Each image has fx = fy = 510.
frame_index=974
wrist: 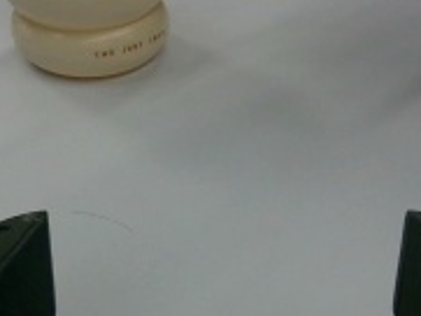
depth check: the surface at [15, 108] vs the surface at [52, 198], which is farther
surface at [15, 108]
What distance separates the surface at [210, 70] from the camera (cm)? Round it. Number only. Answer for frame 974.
35
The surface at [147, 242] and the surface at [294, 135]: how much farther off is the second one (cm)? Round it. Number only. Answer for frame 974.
4
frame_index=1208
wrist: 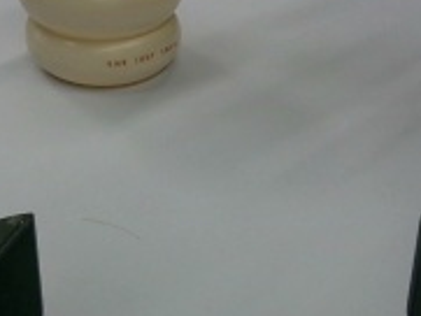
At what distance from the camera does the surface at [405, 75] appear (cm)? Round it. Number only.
38
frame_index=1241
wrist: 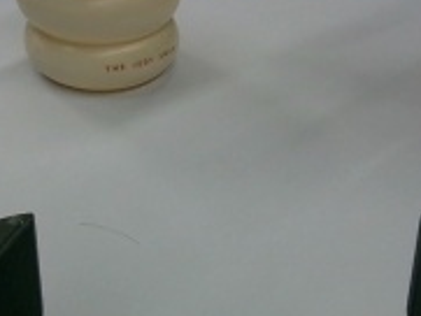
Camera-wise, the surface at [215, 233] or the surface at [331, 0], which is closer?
surface at [215, 233]
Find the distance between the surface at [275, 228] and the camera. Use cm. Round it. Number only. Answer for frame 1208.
24
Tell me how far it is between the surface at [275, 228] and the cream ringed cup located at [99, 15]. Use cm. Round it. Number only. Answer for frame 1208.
15
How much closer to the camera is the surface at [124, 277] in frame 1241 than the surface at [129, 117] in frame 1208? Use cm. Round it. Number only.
9
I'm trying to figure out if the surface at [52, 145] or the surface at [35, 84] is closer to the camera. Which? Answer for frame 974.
surface at [52, 145]
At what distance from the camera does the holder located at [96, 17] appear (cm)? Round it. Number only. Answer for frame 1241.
29
